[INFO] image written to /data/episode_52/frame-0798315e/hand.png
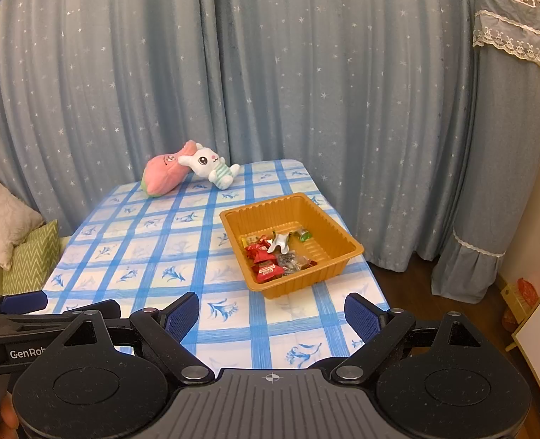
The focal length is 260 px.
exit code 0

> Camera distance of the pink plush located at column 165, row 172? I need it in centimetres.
82.2
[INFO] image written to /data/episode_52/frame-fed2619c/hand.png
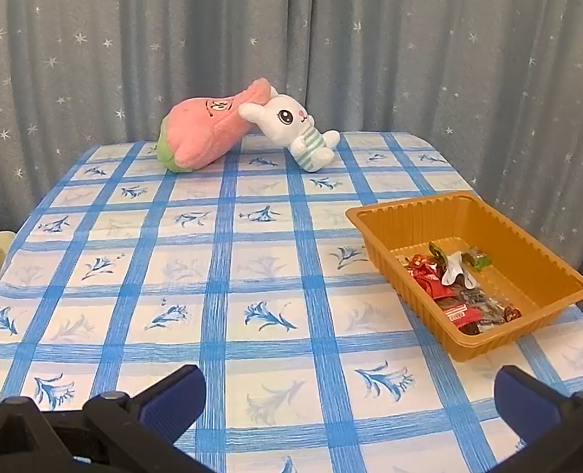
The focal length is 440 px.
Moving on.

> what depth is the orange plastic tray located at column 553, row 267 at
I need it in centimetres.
48.2
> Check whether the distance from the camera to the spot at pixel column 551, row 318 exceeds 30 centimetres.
Yes.
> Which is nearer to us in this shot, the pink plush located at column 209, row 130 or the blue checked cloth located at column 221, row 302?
blue checked cloth
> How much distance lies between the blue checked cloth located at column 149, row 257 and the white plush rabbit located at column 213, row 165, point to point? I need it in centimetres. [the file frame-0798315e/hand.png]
36.6
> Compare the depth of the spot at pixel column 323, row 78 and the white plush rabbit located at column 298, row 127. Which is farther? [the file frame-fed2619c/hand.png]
spot at pixel column 323, row 78
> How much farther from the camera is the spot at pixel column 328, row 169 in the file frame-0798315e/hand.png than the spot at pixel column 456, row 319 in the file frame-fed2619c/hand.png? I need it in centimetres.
70.4
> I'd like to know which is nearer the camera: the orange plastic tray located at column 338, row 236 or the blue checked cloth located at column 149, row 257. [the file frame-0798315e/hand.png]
orange plastic tray
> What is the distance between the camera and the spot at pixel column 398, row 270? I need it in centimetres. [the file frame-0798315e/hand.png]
144.8
